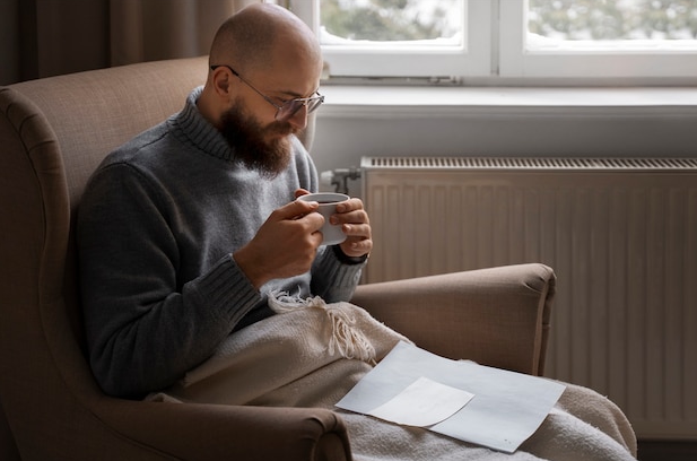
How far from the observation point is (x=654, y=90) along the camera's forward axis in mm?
2611

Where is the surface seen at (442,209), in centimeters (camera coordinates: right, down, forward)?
(22, -5, 239)

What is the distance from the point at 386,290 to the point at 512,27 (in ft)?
3.15

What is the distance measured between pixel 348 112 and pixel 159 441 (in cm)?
122

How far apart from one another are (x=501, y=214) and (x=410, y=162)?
0.80ft

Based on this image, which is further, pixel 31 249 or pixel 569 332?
pixel 569 332

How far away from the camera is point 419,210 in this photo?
239 cm

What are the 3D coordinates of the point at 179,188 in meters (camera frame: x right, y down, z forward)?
(-0.27, -0.07, 1.64)

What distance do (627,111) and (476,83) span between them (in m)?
0.45

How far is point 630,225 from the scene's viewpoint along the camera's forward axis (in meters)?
2.37

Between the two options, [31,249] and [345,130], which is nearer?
[31,249]

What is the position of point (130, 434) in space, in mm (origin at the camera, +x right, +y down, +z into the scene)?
(-305, 286, 1444)

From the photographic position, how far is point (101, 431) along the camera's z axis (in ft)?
4.87

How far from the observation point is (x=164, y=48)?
7.47 ft

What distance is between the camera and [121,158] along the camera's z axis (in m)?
1.58

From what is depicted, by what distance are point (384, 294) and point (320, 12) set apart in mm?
987

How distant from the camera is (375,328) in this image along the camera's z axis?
6.06ft

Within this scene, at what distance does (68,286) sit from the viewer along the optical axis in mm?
1555

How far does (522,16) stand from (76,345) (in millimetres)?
1553

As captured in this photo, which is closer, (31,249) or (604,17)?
(31,249)

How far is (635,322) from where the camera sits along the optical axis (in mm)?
2403
